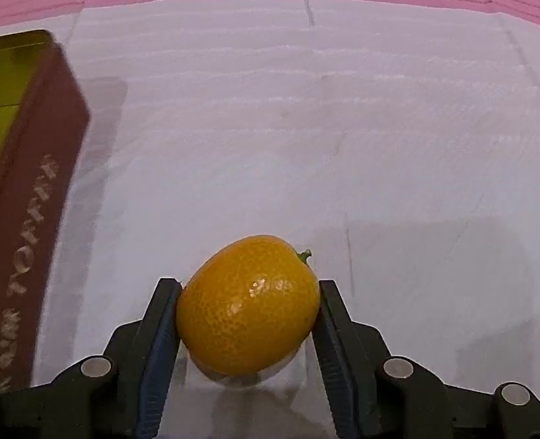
### Tell me which of pixel (468, 116) and pixel (110, 15) sits nearer to the lens.
Pixel (468, 116)

### Is pixel (129, 32) further away from the camera than the orange fruit seen at (248, 305)?
Yes

### From where this photo was taken, how far away is pixel (496, 131)?
18.8 centimeters

### farther from camera: pixel (204, 113) or pixel (362, 426)?
Pixel (204, 113)

### Any idea how far pixel (204, 113) is from the orange fruit seen at (248, 305)?
12.1 centimeters

### i need the depth for pixel (364, 246)
15.8 centimeters

### Quick check: how far is pixel (468, 116) from pixel (110, 15)?
23.3 centimeters

